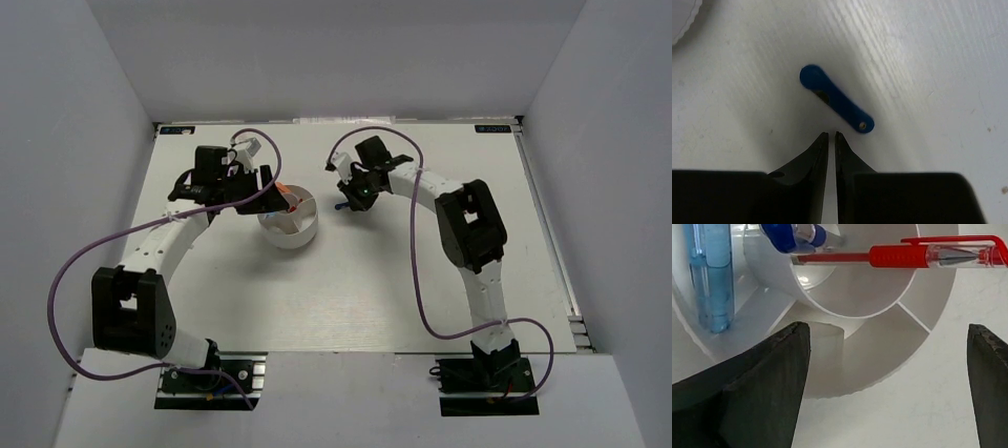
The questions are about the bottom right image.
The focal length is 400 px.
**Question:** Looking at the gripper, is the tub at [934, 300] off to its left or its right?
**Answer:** right

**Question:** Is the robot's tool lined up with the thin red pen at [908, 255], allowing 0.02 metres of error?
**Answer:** Yes.

